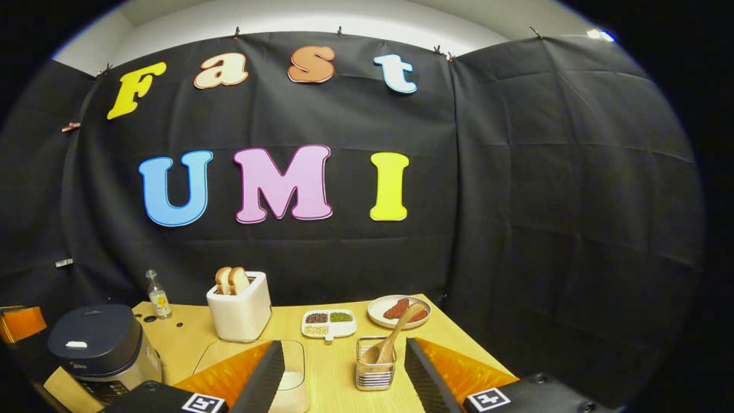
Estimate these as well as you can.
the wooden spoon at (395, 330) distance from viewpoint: 44.1 cm
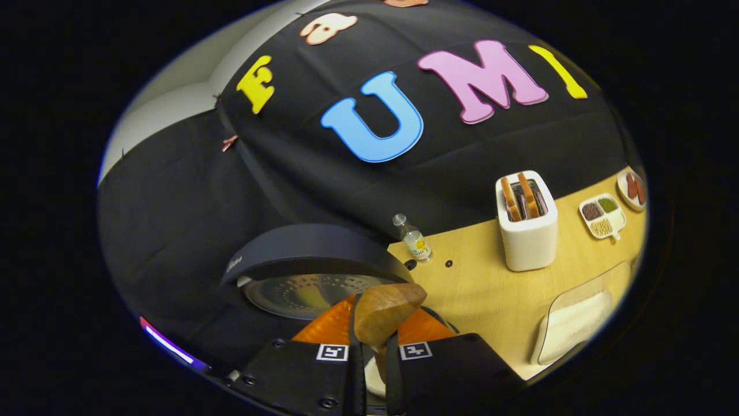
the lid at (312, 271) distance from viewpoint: 12.5 cm
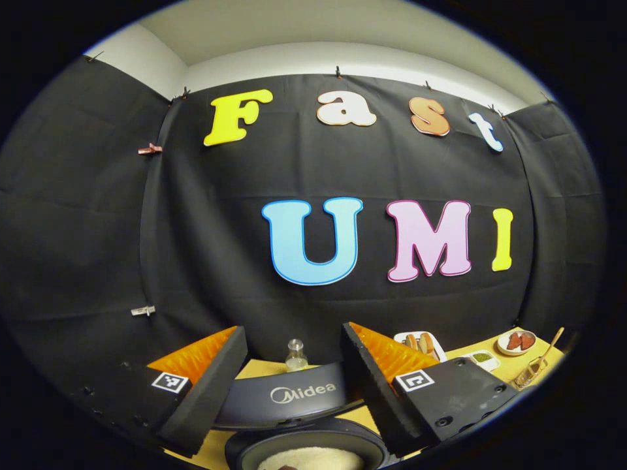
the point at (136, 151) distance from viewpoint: 56.3 cm
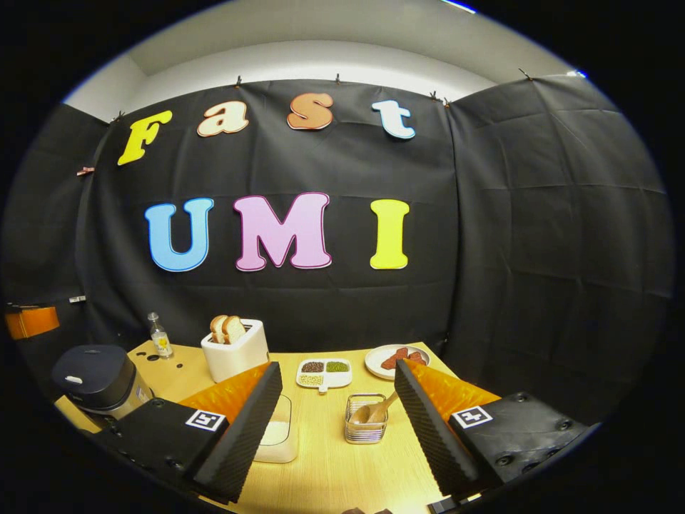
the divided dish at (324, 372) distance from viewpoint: 62.3 cm
